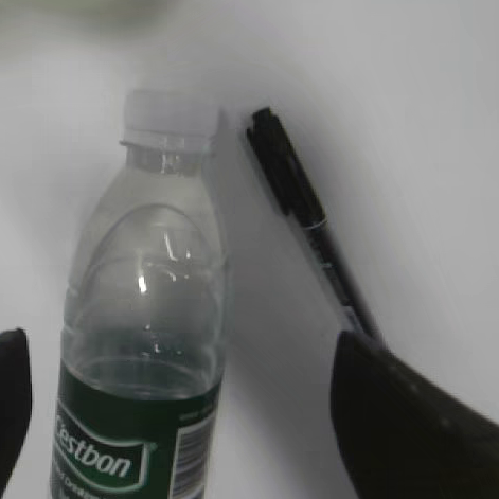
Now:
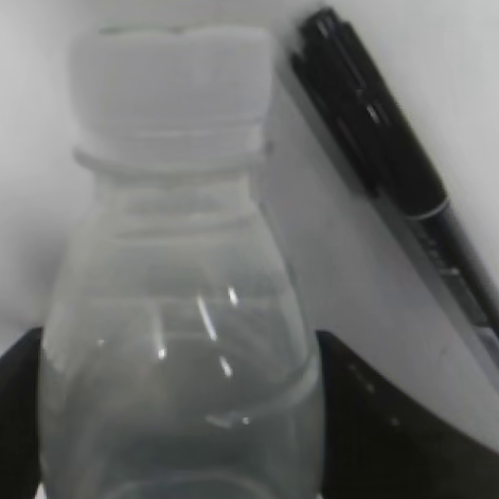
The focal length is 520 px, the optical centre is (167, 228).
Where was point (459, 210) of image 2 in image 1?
[335, 231]
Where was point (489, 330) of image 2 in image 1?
[350, 308]
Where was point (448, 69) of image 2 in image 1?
[331, 149]
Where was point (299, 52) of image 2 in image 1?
[251, 127]
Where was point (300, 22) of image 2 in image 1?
[253, 113]
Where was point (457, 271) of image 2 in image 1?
[330, 265]
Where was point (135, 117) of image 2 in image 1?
[158, 149]
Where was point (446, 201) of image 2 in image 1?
[325, 220]
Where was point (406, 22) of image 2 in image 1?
[309, 121]
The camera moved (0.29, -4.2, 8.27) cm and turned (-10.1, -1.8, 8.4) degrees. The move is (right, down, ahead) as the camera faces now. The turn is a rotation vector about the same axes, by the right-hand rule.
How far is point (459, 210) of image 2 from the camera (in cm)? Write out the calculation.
In image 1: (335, 231)
Lens distortion: small
Without the rotation = (335, 231) rotated by (10.1, 1.8, -8.4) degrees = (348, 112)
Shift in x = 348 − 459 = -111 px
Pixels from centre = 348 − 167 = 181 px
Depth = (focal length × move right − pixels from centre × move ahead) ÷ shift = (520 × 0.29 − 181 × 8.27) ÷ (-111) = (150.8 − 1496.87) ÷ (-111) = -1346.07 ÷ (-111) = 12.1 cm
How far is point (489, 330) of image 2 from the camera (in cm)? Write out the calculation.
In image 1: (350, 308)
Lens distortion: small
Without the rotation = (350, 308) rotated by (10.1, 1.8, -8.4) degrees = (370, 188)
Shift in y = 188 − 330 = -142 px
Pixels from centre = 188 − 228 = -40 px
Depth = (focal length × move down − pixels from centre × move ahead) ÷ shift = (520 × (-4.2) − (-40) × 8.27) ÷ (-142) = (-2184 − (-330.8)) ÷ (-142) = -1853.2 ÷ (-142) = 13.1 cm
